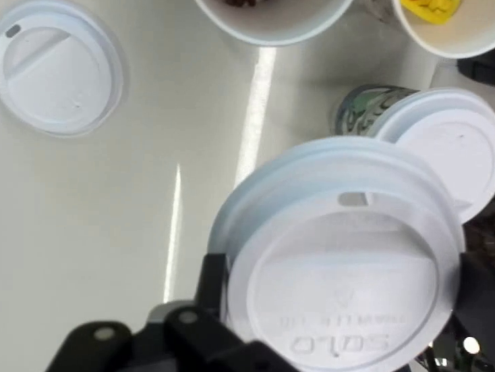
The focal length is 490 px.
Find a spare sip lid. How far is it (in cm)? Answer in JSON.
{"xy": [54, 71], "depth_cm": 32.5}
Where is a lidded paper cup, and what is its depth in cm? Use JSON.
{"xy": [455, 146], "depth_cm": 29.0}
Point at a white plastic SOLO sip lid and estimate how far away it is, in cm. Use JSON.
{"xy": [344, 284], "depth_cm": 15.8}
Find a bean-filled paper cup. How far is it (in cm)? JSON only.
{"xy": [307, 6], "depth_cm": 27.1}
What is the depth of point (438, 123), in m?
0.281
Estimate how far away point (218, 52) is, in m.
0.361
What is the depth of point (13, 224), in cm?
38.9
